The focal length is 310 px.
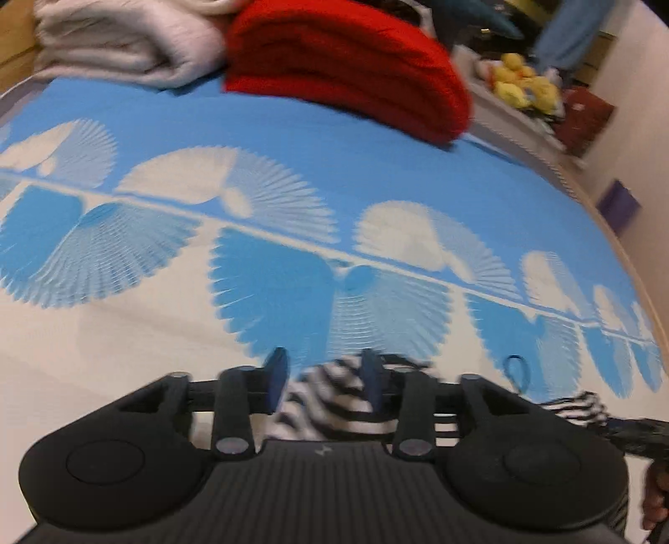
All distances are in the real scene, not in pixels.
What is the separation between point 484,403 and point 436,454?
27mm

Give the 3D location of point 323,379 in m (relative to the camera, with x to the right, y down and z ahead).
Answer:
(-0.003, 0.078, 0.244)

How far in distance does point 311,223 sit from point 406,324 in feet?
0.498

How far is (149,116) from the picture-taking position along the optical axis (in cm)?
39.3

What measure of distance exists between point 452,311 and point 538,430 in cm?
29.5

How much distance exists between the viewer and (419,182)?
0.481 meters

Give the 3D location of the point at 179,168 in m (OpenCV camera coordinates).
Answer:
(-0.182, -0.140, 0.340)

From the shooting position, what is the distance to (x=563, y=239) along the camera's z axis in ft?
1.907

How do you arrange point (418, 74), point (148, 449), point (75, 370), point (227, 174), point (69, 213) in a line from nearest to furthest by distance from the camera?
1. point (148, 449)
2. point (75, 370)
3. point (69, 213)
4. point (227, 174)
5. point (418, 74)

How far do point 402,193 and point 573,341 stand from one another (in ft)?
1.211

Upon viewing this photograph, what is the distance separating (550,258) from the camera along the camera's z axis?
0.499 meters

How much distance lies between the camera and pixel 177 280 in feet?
0.842

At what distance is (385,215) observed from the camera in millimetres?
400

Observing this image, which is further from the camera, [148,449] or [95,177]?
[95,177]

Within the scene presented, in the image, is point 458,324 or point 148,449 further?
point 458,324

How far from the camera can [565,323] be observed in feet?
1.312

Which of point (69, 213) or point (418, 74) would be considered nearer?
point (69, 213)

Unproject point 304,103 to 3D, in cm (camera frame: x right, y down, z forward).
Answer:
(-4.2, -34.3, 53.4)

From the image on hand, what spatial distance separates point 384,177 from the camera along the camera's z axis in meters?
0.457

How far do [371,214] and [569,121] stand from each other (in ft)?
4.636

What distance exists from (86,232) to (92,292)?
0.253ft

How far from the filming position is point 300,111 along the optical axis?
50.9cm

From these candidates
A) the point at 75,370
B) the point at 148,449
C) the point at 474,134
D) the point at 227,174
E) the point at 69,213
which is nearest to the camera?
the point at 148,449
